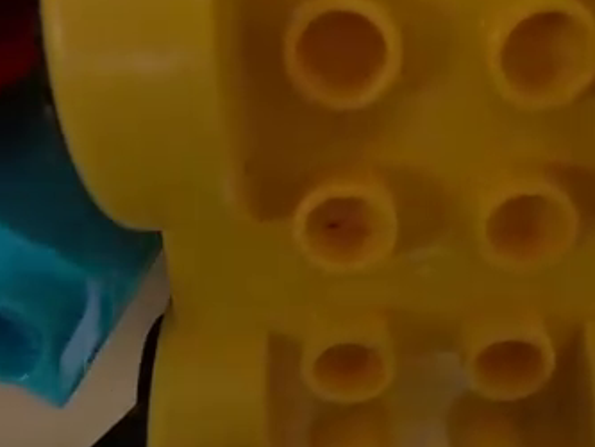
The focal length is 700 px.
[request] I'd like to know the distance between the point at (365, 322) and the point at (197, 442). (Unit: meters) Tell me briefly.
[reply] The point at (365, 322) and the point at (197, 442) sit about 0.019 meters from each other.
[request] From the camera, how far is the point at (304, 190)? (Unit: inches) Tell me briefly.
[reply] The distance from the camera to the point at (304, 190) is 2.4 inches.
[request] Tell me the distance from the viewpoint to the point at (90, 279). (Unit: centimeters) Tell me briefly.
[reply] From the viewpoint of this photo, the point at (90, 279) is 7.1 centimeters away.
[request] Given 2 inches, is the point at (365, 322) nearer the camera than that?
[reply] Nope
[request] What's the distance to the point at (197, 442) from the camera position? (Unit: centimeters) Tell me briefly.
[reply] The point at (197, 442) sits 6.9 centimeters from the camera.
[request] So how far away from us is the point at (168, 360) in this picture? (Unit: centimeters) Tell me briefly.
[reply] From the lens, the point at (168, 360) is about 7.1 centimeters away.
